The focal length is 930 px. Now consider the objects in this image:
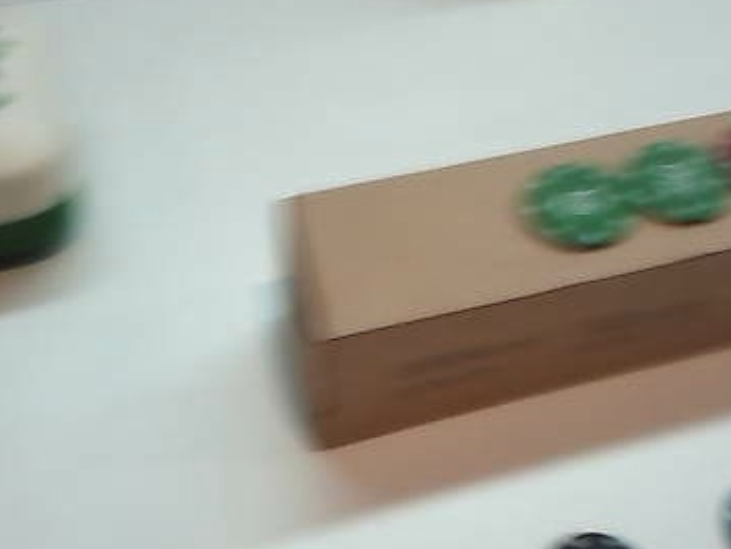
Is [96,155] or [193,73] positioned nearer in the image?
[96,155]

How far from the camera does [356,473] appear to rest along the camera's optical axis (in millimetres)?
337

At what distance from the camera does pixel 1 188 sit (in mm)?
353

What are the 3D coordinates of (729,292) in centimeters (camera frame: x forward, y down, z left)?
(34.2, 0.6, -13.3)

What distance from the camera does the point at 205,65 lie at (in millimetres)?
472

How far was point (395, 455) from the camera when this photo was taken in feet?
1.12

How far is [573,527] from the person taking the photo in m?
0.33

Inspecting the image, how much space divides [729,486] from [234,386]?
0.614 feet

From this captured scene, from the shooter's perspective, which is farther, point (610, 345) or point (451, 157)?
point (451, 157)

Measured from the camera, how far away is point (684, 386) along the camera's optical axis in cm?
36.4

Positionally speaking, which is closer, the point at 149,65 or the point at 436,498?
the point at 436,498

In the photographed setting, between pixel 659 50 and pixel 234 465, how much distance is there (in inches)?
12.28

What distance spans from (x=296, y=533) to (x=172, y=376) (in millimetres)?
81

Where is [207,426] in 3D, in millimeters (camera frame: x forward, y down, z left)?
(347, 56, 59)

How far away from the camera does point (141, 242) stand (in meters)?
0.40

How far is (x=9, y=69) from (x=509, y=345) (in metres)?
0.22

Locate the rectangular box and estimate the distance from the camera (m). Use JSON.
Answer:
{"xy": [628, 296], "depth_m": 0.324}

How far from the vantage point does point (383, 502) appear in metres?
0.33
